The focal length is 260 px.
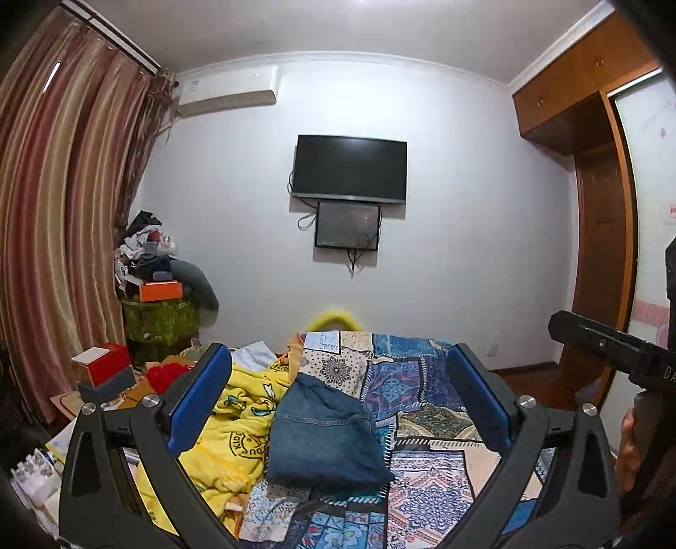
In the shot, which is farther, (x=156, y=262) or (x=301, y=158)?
(x=301, y=158)

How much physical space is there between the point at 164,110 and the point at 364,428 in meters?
2.48

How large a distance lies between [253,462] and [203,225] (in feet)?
5.30

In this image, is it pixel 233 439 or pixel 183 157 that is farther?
pixel 183 157

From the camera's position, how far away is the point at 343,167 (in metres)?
1.53

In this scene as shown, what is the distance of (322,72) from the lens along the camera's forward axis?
151.6cm

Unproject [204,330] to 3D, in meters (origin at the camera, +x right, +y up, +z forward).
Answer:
(-0.984, -0.429, 1.695)

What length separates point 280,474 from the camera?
0.34m

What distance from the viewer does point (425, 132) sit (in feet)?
5.15

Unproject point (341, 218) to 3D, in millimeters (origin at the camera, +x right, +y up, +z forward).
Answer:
(15, 327, 1556)

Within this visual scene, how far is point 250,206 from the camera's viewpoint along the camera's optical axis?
5.315ft

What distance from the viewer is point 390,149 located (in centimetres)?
152.5

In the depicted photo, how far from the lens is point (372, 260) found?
5.442 ft

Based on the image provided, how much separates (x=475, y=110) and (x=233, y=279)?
224.1 centimetres

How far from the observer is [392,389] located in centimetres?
72.2

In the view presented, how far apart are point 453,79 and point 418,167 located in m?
0.94

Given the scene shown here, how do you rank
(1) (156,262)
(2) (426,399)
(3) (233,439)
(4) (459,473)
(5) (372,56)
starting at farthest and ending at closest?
(5) (372,56) → (1) (156,262) → (2) (426,399) → (3) (233,439) → (4) (459,473)

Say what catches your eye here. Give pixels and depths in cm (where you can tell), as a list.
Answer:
- orange box [161,290]: 120.9 cm
- TV [350,169]: 153.6 cm
- crumpled yellow blanket [230,427]: 47.5 cm
- patchwork bedspread [427,393]: 68.7 cm
- wooden wardrobe [592,237]
